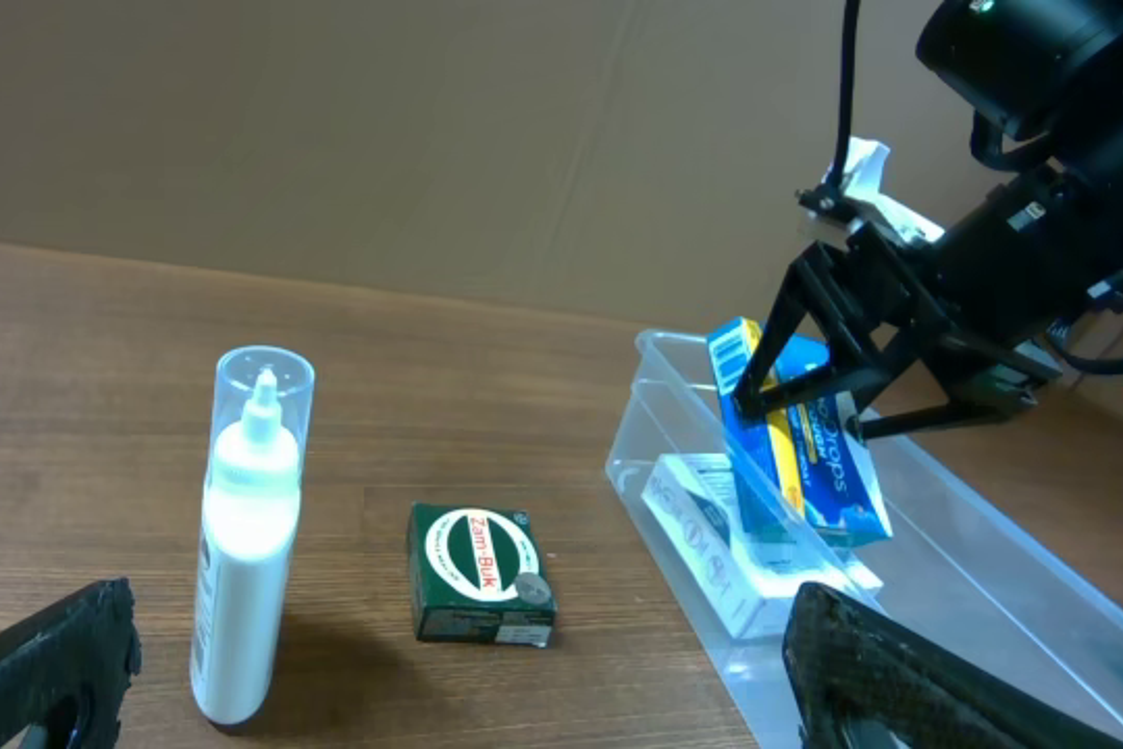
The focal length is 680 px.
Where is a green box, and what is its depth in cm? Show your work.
Location: (485, 602)
Endpoints: (410, 571), (545, 578)
Size in the image = √((545 − 410)² + (578 − 571)²) = 135 px
Physical size ≈ 6.3 cm
Distance from the camera = focal length × physical size ÷ size in the image = 680 × 6.3 ÷ 135 = 31.7 cm
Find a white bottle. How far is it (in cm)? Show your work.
Location: (252, 475)
Endpoints: (203, 531), (292, 541)
Size in the image = √((292 − 203)² + (541 − 531)²) = 90 px
Physical size ≈ 2.7 cm
Distance from the camera = focal length × physical size ÷ size in the image = 680 × 2.7 ÷ 90 = 20.4 cm
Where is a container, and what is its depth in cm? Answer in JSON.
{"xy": [984, 591], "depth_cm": 31.8}
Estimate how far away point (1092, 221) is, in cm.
24.6
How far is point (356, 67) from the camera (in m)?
0.513
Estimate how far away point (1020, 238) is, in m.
0.260
